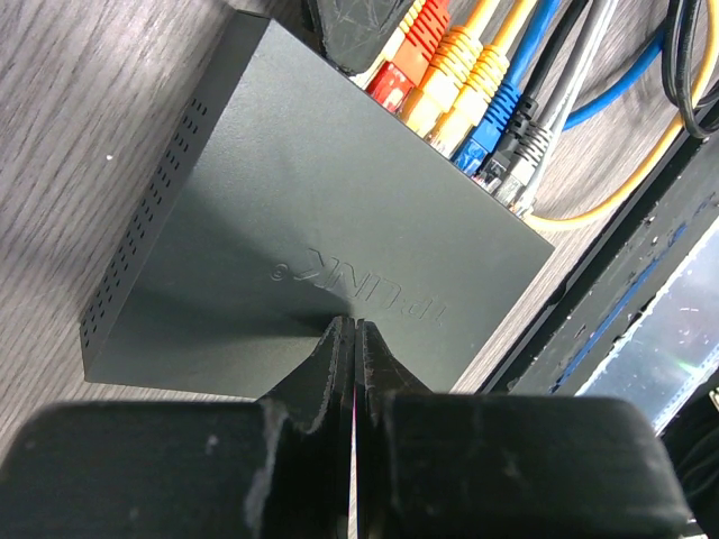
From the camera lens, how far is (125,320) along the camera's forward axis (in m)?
0.108

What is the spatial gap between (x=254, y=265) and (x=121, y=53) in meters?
0.060

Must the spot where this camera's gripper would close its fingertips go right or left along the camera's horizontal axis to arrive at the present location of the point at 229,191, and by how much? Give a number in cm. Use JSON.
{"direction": "left", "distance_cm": 2.8}

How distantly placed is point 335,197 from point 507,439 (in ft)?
0.318

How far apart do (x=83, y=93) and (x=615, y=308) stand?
36.6 cm

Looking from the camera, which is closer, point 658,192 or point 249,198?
point 249,198

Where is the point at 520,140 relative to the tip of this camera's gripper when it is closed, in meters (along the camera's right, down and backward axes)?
(0.063, -0.067, -0.014)

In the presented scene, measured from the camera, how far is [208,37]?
0.366 ft

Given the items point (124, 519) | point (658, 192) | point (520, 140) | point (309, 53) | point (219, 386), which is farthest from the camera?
point (658, 192)

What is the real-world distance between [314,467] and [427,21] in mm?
117

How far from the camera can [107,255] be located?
0.404 ft

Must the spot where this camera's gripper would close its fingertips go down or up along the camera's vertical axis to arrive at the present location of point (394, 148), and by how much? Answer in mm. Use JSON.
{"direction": "up", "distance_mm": 53}

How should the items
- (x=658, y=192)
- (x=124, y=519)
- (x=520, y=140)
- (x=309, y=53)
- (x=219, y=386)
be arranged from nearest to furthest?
(x=124, y=519), (x=309, y=53), (x=219, y=386), (x=520, y=140), (x=658, y=192)

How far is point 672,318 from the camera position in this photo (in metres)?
0.433

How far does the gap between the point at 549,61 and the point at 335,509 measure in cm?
15.9

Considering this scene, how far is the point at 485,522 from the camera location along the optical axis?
29 millimetres

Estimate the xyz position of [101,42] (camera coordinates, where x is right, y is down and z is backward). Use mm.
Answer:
(-60, -53, -101)

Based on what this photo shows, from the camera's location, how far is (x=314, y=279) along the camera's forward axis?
132 millimetres

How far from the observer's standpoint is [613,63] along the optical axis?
203mm

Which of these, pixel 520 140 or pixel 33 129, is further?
pixel 520 140

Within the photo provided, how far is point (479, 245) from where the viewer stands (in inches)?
6.51

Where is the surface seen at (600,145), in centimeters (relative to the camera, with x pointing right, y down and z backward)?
(12.6, -6.6, -22.9)

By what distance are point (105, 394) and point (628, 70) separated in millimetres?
254

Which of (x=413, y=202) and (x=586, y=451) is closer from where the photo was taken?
(x=586, y=451)

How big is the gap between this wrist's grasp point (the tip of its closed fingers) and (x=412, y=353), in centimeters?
4.0

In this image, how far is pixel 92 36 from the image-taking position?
0.099 metres

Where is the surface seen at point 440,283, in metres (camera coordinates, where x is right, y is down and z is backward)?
(0.030, 0.004, -0.165)
